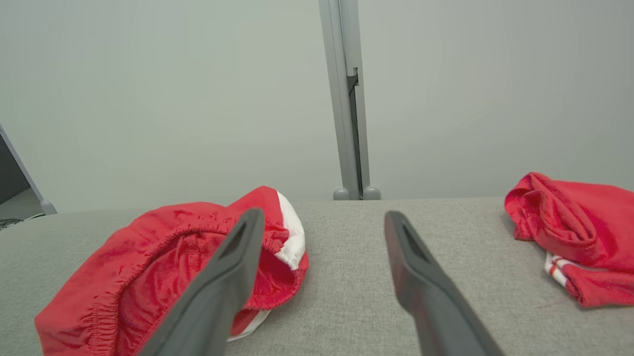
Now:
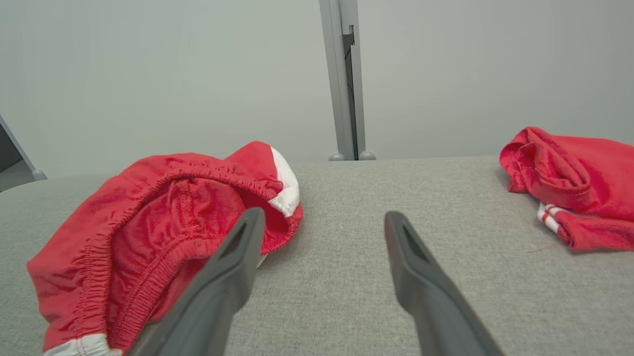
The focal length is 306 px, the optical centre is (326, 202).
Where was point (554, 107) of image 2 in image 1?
[556, 144]
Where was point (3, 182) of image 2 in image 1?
[11, 209]
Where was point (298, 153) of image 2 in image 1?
[303, 187]
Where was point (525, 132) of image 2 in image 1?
[529, 178]
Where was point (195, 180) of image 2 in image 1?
[203, 235]
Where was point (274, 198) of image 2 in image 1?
[281, 250]
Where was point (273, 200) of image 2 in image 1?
[279, 253]
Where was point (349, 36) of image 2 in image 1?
[353, 77]
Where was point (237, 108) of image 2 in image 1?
[244, 144]
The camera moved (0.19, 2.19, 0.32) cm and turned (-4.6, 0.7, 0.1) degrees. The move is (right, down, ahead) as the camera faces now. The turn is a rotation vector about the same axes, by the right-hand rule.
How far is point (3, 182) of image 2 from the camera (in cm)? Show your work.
Same point in image 1: (11, 209)
Lens distortion: too large to triangulate
Depth by eye: about 153.0 cm
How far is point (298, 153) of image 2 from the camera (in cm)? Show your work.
Same point in image 1: (303, 187)
Lens distortion: small
Without the rotation = (303, 187) rotated by (4.6, -0.7, -0.1) degrees = (299, 162)
Parallax in y = 162 - 153 = 9 px, too small to triangulate
Depth by eye: about 72.6 cm
